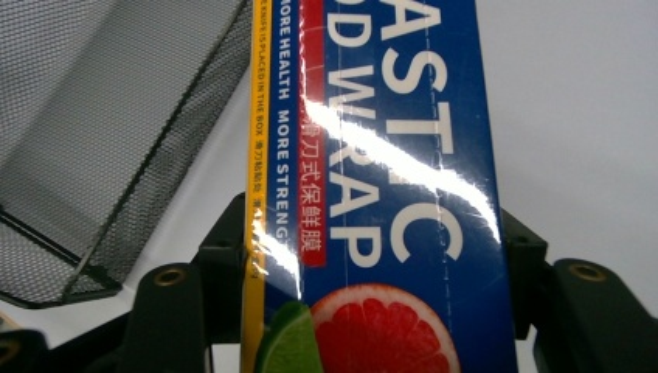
The real-world distance between point (x=353, y=67) and point (x=109, y=98) is approximately 28.3 cm.
The estimated depth of point (x=509, y=207) from the camera is 23.4 cm.
Point (x=295, y=48) has a depth from the camera of 8.2 cm.
Point (x=547, y=148) lies at roughly 24.0 cm from the camera.
The real-world distance between point (x=295, y=48) and point (x=509, y=207) is approximately 20.9 cm.
In the real scene, point (x=547, y=148) and point (x=20, y=98) are separated by 43.3 cm, point to point.
The z-distance from the camera to point (x=519, y=184) is 23.7 cm.
